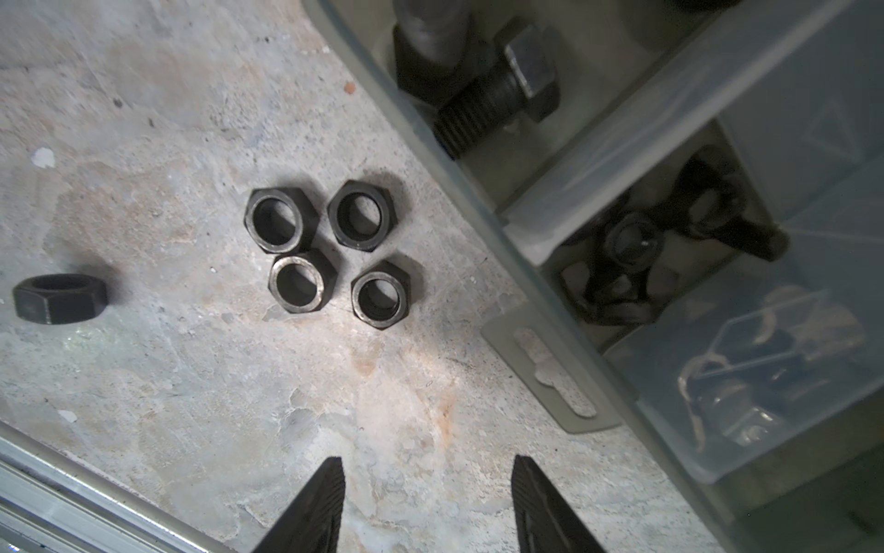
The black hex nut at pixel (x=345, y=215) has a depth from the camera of 0.11 m.
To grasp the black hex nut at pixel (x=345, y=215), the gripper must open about 0.02 m.
